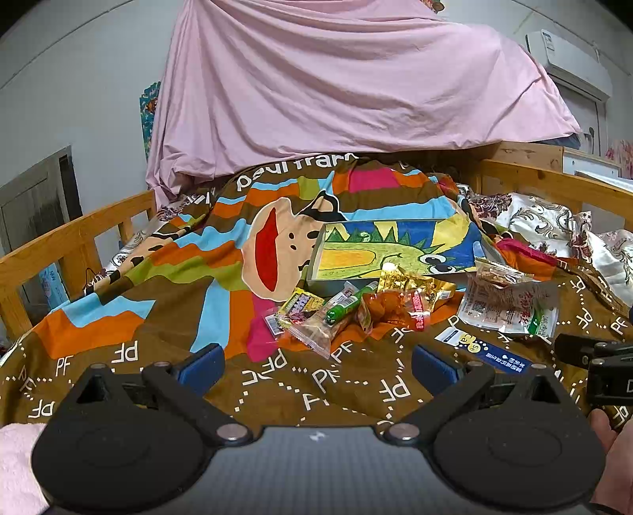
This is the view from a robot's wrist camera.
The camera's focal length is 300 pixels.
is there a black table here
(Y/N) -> N
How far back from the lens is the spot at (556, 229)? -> Around 48.5 centimeters.
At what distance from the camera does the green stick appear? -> The camera is 38.7 centimeters from the green stick.
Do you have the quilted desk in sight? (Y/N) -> N
